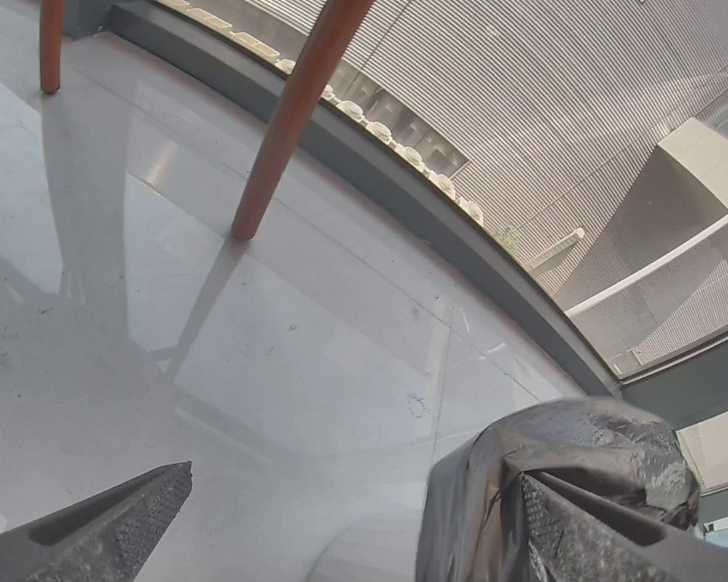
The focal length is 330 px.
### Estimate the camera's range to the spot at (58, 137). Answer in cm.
roughly 25.6cm

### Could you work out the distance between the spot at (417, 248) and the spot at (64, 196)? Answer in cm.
roughly 48.0cm

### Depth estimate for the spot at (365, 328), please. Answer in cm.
roughly 38.1cm

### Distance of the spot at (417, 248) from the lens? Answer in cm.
roughly 53.1cm

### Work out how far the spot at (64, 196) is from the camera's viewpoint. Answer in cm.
roughly 23.6cm

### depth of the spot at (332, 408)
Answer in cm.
roughly 30.5cm

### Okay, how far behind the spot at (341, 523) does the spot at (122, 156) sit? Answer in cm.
roughly 4.6cm

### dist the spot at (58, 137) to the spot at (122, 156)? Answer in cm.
roughly 8.5cm

